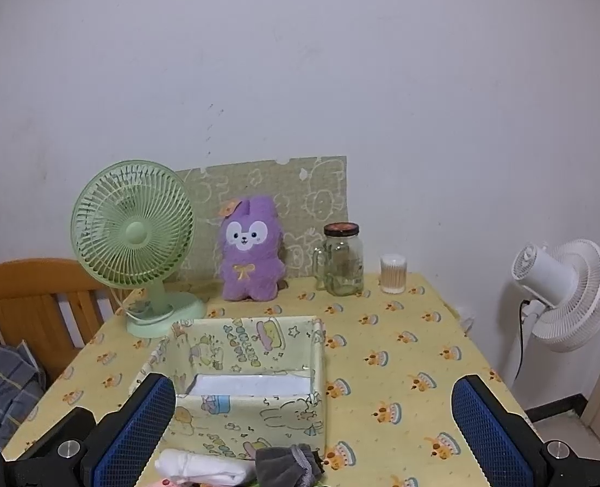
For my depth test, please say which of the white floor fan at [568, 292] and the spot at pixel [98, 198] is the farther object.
the white floor fan at [568, 292]

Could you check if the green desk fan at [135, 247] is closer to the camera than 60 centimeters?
Yes.

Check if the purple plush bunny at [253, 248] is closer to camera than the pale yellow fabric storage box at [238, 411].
No.

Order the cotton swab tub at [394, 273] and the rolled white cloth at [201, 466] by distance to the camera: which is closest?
Closer: the rolled white cloth

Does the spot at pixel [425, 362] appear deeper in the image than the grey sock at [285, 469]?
Yes.

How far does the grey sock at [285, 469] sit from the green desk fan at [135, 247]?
Close to 39.6 centimeters.

